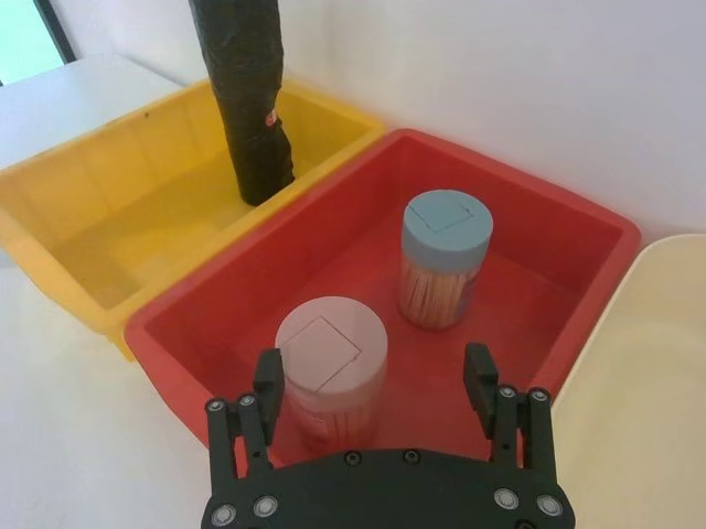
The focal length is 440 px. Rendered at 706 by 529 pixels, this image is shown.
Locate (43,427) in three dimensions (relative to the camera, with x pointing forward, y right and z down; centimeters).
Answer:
(25.6, -18.6, 9.7)

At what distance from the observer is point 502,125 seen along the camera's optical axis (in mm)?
317

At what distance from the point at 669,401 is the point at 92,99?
1.964 ft

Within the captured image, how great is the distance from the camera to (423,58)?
32.8 cm

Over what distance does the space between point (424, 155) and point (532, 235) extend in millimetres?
98

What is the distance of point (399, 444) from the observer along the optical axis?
0.804ft

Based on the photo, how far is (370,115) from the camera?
35.3cm

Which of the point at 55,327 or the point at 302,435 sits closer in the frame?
the point at 302,435

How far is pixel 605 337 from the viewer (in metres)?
0.272

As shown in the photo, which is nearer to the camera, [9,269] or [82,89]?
[9,269]

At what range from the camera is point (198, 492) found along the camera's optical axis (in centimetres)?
22.7

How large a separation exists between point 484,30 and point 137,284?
303 mm

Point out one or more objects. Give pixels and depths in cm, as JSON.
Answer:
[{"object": "garbage bag", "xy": [250, 99], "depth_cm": 30.1}, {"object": "pink-lidded jar", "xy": [331, 368], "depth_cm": 18.1}, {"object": "blue-lidded jar", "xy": [444, 254], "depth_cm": 23.1}, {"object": "yellow bin", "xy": [66, 209], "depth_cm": 33.7}]

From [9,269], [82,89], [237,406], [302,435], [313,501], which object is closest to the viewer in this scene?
[313,501]

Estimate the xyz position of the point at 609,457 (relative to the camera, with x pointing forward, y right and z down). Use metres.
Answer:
(0.233, 0.138, 0.105)

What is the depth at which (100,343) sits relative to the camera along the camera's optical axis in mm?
289

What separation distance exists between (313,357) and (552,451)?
0.096 metres

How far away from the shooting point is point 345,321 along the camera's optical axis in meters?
0.196
